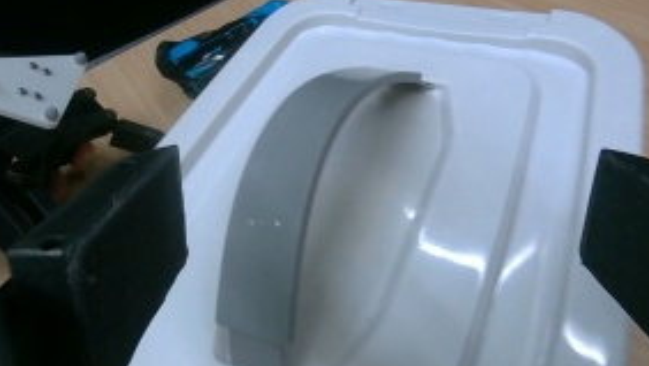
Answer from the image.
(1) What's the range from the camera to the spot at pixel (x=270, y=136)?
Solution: about 14.6cm
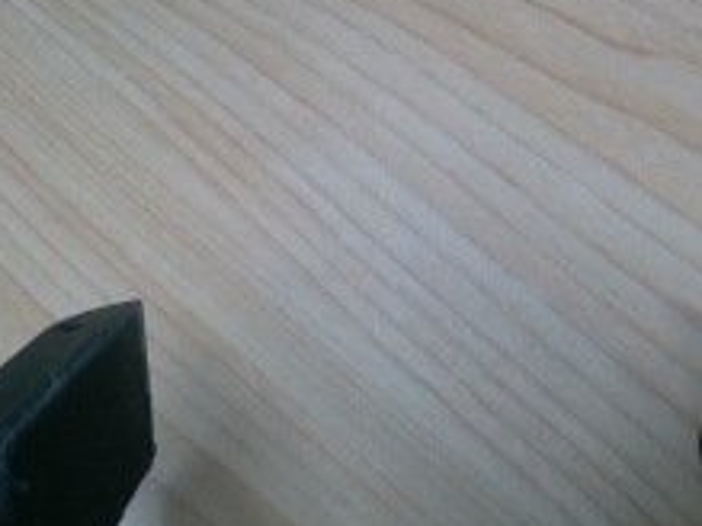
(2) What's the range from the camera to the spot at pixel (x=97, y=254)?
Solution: about 12.8cm
